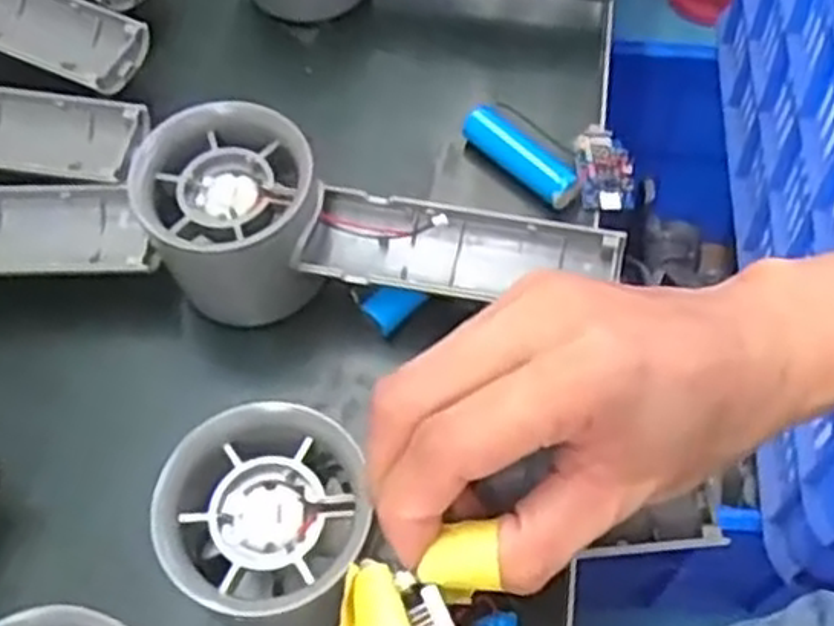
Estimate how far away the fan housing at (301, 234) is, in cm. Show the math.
Endpoints: (167, 118), (613, 278)
True size ~ 16.2 cm
Apparent size = sqrt((613 - 167)**2 + (278 - 118)**2) = 474 px
Focal length ~ 970 px
Depth = focal length * true size / apparent size = 970 * 16.2 / 474 = 33.2 cm
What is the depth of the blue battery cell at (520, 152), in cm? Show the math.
Endpoints: (466, 115), (575, 196)
True size ~ 5.2 cm
Apparent size = sqrt((575 - 466)**2 + (196 - 115)**2) = 136 px
Depth = focal length * true size / apparent size = 970 * 5.2 / 136 = 37.1 cm
